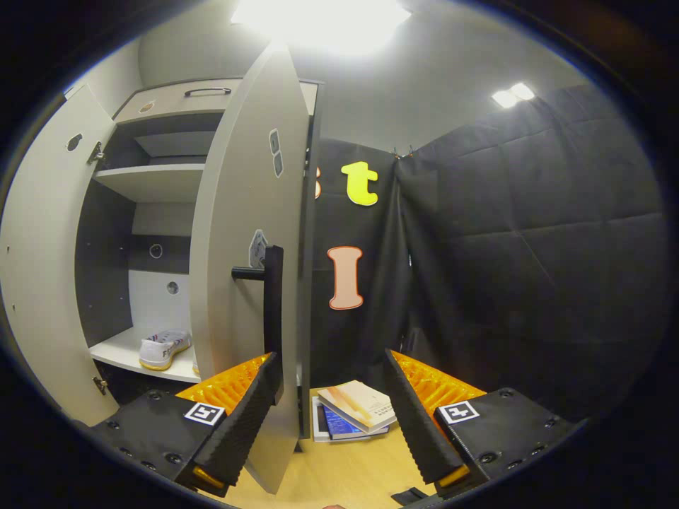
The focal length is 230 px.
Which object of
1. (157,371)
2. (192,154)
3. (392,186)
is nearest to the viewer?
(157,371)

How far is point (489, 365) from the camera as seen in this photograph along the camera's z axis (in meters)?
0.585

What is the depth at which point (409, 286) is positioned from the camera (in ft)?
3.470

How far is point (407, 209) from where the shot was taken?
108.0 centimetres

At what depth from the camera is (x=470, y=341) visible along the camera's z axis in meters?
0.691

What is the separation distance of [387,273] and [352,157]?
706 mm

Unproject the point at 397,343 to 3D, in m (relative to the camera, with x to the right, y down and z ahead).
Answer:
(0.296, 0.499, 1.027)

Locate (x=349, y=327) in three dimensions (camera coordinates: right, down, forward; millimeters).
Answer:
(49, 376, 982)

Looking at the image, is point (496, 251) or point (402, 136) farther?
point (402, 136)

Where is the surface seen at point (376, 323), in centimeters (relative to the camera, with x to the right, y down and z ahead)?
(18.2, 37.5, 103.7)

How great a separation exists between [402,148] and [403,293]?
96.2cm

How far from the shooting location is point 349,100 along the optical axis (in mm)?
1075

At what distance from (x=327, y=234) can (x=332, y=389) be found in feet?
2.359

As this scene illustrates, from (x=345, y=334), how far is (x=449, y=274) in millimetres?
542

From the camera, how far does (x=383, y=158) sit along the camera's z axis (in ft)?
3.805

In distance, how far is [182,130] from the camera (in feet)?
1.199

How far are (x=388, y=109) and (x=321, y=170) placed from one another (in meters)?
0.717

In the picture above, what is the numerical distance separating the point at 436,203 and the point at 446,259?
0.270 metres

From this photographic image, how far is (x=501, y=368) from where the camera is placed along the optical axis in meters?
0.530

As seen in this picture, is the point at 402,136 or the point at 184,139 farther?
the point at 402,136

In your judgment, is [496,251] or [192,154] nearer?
[192,154]

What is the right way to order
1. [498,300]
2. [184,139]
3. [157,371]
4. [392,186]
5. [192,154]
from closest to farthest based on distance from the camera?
[157,371], [184,139], [192,154], [498,300], [392,186]

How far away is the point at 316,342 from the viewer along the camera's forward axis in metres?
0.922
